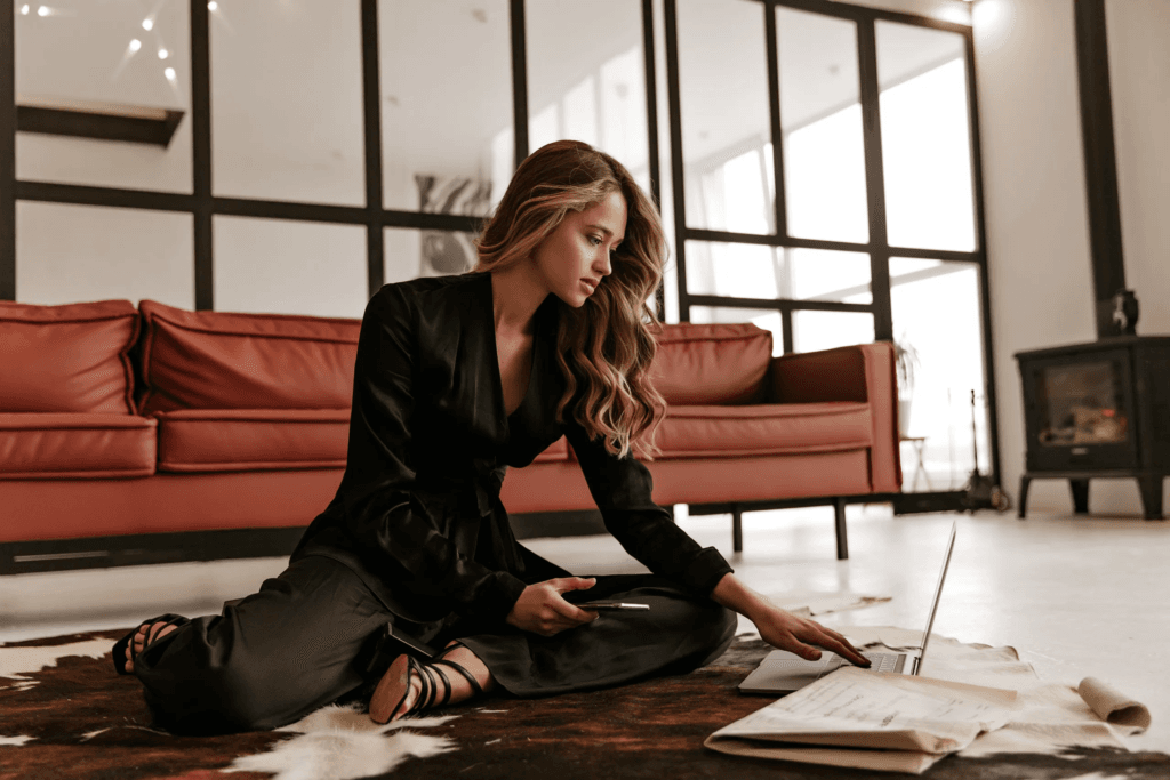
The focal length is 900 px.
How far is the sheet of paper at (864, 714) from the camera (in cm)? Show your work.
Edges: (713, 735), (1016, 694)
Actual span ≈ 33.9 cm
Apparent span = sqrt((1016 - 713)^2 + (735 - 694)^2) = 306 px
Depth = focal length * actual span / apparent span = 900 * 33.9 / 306 = 99.7 cm
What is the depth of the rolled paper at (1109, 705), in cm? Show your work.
Edges: (1077, 686), (1149, 725)
Actual span ≈ 9.8 cm
Apparent span = sqrt((1149 - 1077)^2 + (725 - 686)^2) = 82 px
Depth = focal length * actual span / apparent span = 900 * 9.8 / 82 = 107.6 cm
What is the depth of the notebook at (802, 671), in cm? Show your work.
Edges: (739, 688), (955, 539)
Actual span ≈ 36.7 cm
Apparent span = sqrt((955 - 739)^2 + (688 - 539)^2) = 262 px
Depth = focal length * actual span / apparent span = 900 * 36.7 / 262 = 126.1 cm
